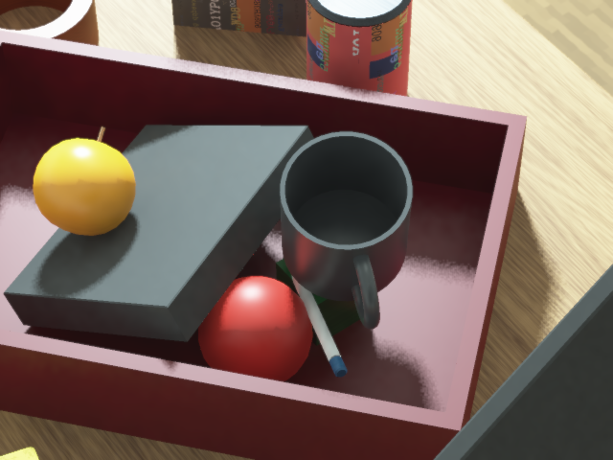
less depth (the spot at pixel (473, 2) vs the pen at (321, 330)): the pen at (321, 330)
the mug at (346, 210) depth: 1.2 meters
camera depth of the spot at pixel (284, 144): 1.2 meters
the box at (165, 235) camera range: 1.2 meters
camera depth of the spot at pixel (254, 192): 1.2 meters
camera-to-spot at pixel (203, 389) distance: 1.1 meters
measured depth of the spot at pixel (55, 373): 1.2 meters
